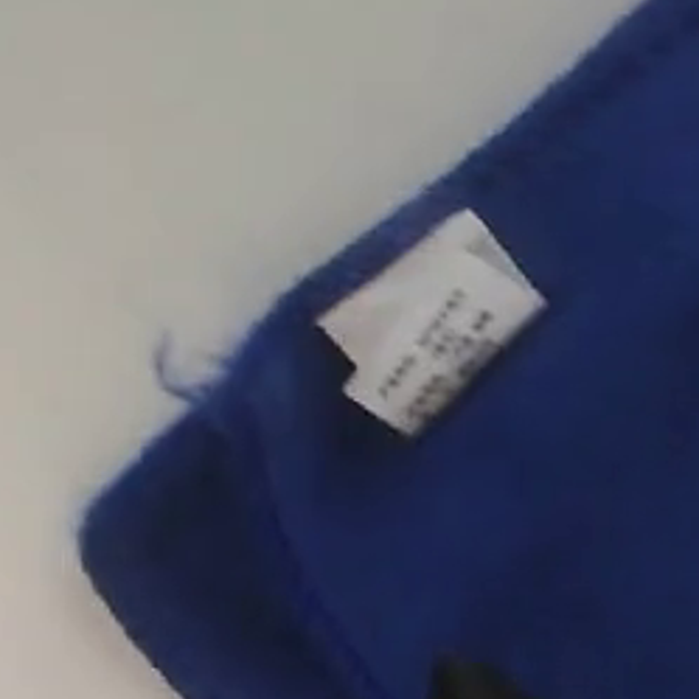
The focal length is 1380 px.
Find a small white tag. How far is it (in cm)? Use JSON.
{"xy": [433, 324], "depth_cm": 19.8}
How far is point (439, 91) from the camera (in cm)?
19.9
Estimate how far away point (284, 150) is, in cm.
20.1
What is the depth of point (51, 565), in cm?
20.8
